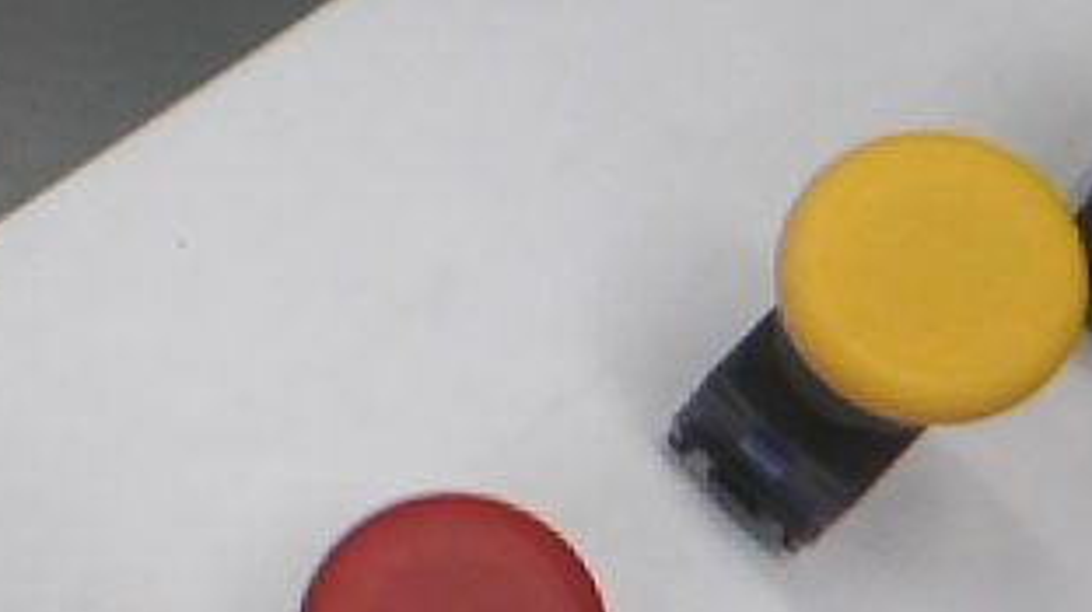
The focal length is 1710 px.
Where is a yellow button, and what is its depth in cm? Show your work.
Location: (936, 260)
Edges: (778, 279), (1086, 279)
Size in the image = 1086 - 778 = 308 px
True size ≈ 3.7 cm
Depth = focal length · true size / size in the image = 1710 · 3.7 / 308 = 20.5 cm
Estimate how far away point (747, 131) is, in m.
0.302
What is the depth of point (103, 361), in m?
0.294
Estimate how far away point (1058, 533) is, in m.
0.284
